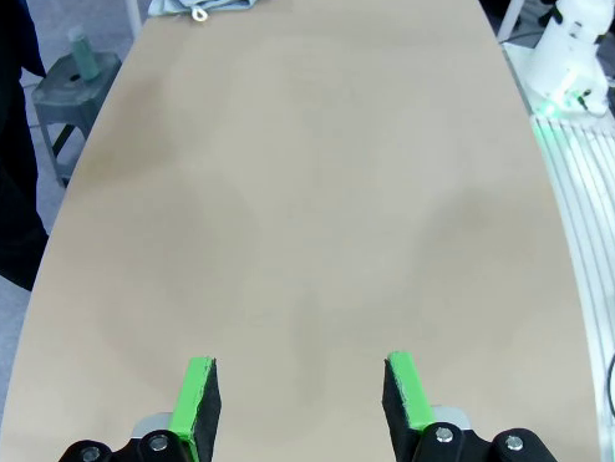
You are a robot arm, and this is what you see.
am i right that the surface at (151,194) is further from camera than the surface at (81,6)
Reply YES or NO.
NO.

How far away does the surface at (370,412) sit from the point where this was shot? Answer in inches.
Around 14.8in.

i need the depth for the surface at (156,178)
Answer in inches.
The camera is 19.5in from the surface at (156,178).

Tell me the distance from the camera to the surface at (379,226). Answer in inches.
18.8in or so.

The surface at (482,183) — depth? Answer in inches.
20.6in from the camera.

